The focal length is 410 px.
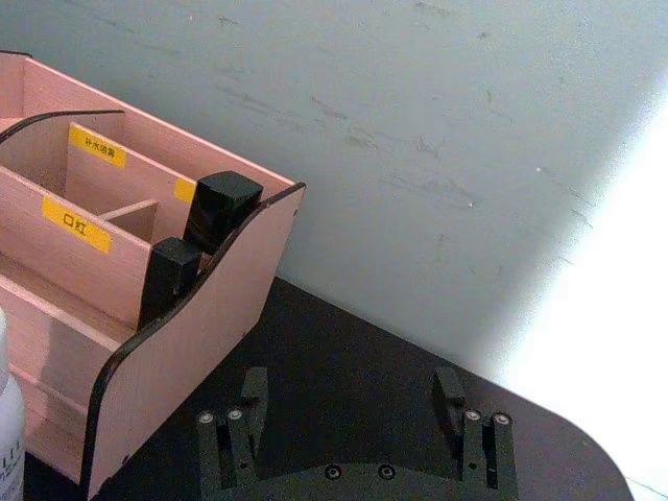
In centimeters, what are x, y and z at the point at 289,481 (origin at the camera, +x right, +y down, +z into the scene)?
(-1.1, 5.8, 10.3)

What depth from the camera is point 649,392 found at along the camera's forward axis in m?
0.395

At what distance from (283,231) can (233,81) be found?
0.184m

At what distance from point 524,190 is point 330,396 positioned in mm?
245

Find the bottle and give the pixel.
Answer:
[8,428]

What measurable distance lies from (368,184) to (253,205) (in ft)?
0.568

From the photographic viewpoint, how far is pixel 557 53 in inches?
12.67

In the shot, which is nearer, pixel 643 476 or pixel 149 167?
pixel 149 167

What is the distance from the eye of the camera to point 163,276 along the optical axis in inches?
8.04

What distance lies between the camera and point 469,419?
13.4cm

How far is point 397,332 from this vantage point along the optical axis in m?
0.448

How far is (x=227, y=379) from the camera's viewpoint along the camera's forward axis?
12.07 inches

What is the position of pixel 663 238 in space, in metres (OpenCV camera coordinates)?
(0.282, -0.011, 0.346)

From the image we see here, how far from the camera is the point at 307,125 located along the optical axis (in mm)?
396

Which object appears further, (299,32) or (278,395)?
(299,32)

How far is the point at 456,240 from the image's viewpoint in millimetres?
395

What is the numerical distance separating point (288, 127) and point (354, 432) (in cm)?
28.0

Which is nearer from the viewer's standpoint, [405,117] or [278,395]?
[278,395]
